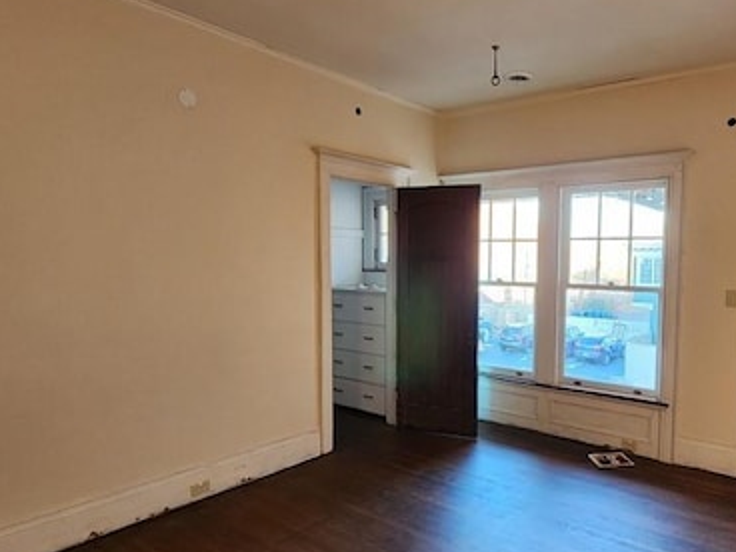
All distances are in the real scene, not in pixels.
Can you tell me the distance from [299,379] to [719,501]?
9.36 feet

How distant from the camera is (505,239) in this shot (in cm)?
474

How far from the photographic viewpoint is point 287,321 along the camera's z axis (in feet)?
12.9

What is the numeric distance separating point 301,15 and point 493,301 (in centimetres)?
277

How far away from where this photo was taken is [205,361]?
3501 millimetres

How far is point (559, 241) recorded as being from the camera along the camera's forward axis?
4.30m

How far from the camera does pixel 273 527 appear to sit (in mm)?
3106

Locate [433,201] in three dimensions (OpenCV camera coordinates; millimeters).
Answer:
(567, -613, 4556)

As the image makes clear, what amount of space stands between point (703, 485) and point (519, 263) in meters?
2.21

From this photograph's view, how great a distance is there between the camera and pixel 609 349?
411cm

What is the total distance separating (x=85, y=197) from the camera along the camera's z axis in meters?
3.03

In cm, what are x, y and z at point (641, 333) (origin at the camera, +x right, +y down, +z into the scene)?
(209, 44, 391)

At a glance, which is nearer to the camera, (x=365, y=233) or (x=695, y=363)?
(x=695, y=363)

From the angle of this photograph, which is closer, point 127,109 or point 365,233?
point 127,109

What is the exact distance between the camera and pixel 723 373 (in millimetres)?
3395

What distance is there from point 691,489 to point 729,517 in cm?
38

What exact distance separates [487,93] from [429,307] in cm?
181

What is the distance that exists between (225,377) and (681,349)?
3.08 metres

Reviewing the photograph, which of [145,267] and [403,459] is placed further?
[403,459]

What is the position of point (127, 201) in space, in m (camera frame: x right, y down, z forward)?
(-1.23, -0.39, 3.17)

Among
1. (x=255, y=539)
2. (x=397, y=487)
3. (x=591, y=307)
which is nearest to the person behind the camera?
(x=255, y=539)

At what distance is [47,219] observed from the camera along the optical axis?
2.91 metres

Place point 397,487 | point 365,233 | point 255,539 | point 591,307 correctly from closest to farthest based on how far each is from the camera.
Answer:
point 255,539 → point 397,487 → point 591,307 → point 365,233
